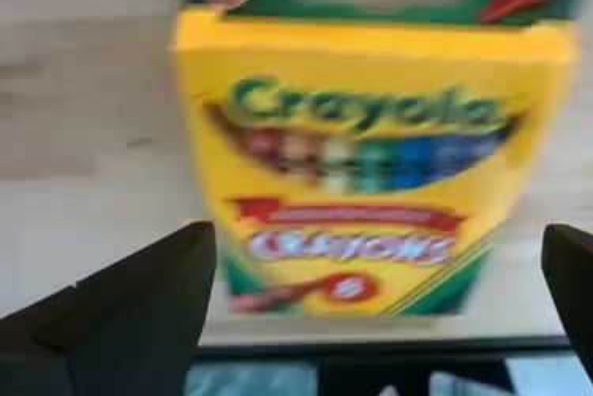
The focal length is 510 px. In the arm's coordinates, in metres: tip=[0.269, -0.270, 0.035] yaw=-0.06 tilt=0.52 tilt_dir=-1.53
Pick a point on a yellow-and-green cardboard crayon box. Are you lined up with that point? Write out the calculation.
Yellow-and-green cardboard crayon box: pixel (373, 160)
Going straight down, the gripper lands at: (376, 212)
Offset right in the image ≈ -0.001 m
Offset up in the image ≈ 0.017 m
Image right, in the arm's axes = (cos(yaw), sin(yaw)) = (cos(-0.06), sin(-0.06)) = (0.998, -0.060)
Image up, in the arm's axes = (-sin(yaw), cos(yaw)) = (0.060, 0.998)
Move = offset right · image right + offset up · image up = -0.001 · (0.998, -0.060) + 0.017 · (0.060, 0.998) = (0.000, 0.017) m
Target = tip + move = (0.269, -0.270) + (0.000, 0.017) = (0.269, -0.253) m
Distance to move = √(0.000² + 0.017²) = 0.017 m
Lined up (within 0.02 m)? 0.017 < 0.02, so yes
